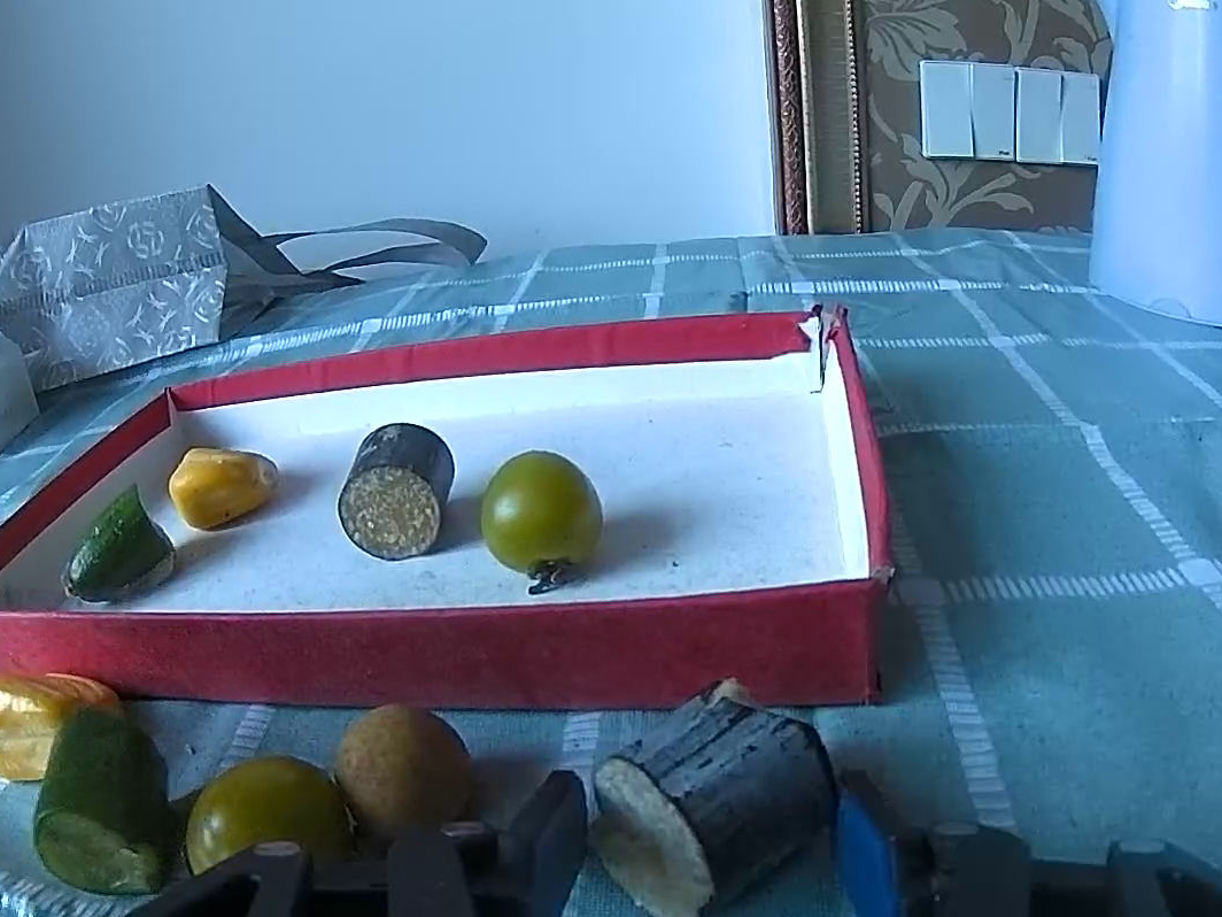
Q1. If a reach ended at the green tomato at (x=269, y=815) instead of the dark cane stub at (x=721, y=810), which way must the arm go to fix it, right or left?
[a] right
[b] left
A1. a

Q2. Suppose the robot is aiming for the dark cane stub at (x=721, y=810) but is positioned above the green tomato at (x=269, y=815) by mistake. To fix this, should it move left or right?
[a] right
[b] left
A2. a

